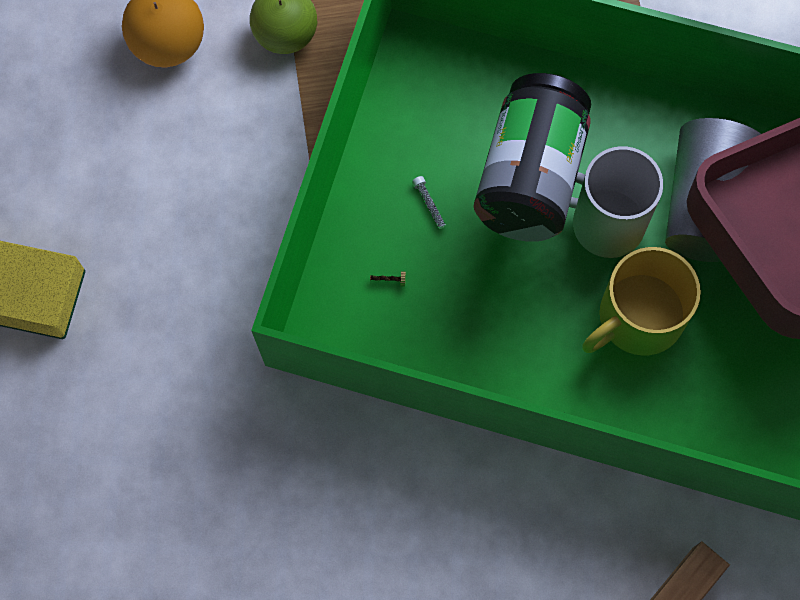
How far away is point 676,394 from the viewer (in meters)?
1.35

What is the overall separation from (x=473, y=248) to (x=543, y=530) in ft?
0.91

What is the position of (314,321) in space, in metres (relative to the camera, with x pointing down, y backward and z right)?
(0.020, -1.378, -0.081)

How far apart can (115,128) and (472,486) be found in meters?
0.50

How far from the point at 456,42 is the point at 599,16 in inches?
6.40

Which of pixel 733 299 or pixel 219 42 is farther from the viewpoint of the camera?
pixel 219 42

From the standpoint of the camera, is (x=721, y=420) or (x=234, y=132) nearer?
(x=721, y=420)

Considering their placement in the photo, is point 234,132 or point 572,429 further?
point 234,132

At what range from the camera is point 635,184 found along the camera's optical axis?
137.3 centimetres

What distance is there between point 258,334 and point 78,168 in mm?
307

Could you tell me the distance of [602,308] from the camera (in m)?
1.36

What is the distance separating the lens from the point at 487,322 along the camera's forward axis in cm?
137.6

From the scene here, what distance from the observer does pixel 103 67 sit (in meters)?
1.47

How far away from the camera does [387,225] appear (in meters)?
1.41

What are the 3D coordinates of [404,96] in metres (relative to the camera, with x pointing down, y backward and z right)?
(-0.204, -1.447, 0.004)

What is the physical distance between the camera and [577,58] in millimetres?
1457

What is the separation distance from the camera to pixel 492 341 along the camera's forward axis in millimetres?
1370
